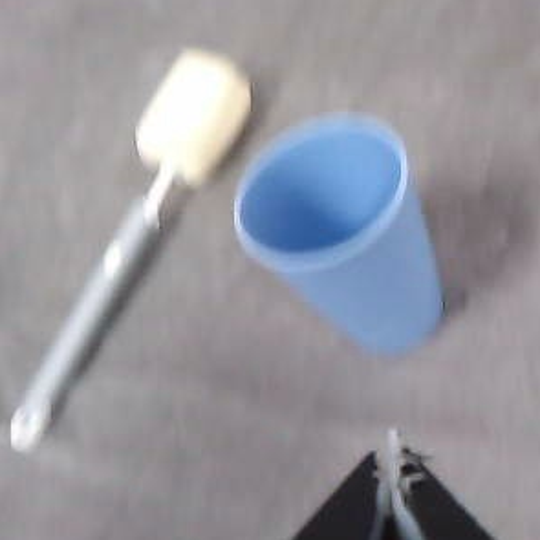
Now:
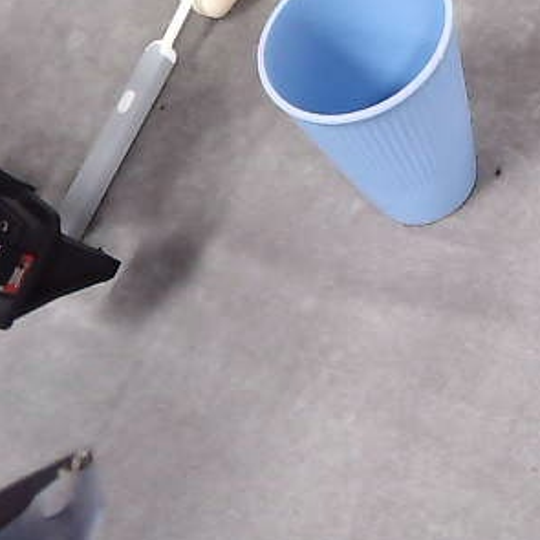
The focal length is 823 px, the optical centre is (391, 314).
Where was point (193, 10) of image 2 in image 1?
[174, 179]
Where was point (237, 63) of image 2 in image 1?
[218, 218]
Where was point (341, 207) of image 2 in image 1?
[319, 343]
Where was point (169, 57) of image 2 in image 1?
[151, 219]
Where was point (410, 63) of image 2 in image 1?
[377, 207]
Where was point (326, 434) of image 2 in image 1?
out of view
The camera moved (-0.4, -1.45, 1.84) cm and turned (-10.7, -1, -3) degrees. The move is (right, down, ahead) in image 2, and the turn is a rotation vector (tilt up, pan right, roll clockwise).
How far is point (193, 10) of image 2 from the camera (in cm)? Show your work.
Match in image 1: (174, 179)
Lens distortion: small
Without the rotation = (174, 179) rotated by (10.7, 1, 3) degrees = (190, 4)
Shift in y = 4 - 10 = -6 px, too small to triangulate
Estimated depth ≈ 51.2 cm
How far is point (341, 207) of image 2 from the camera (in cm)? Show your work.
Match in image 1: (319, 343)
Lens distortion: small
Without the rotation = (319, 343) rotated by (10.7, 1, 3) degrees = (335, 185)
Shift in y = 185 - 207 = -22 px
Pixels from centre = 185 - 314 = -129 px
Depth = (focal length · move down - pixels from centre · move ahead) / shift = (823 · (-1.45) - (-129) · 1.84) / (-22) = (-1193.35 - (-237.36)) / (-22) = -955.99 / (-22) = 43.5 cm
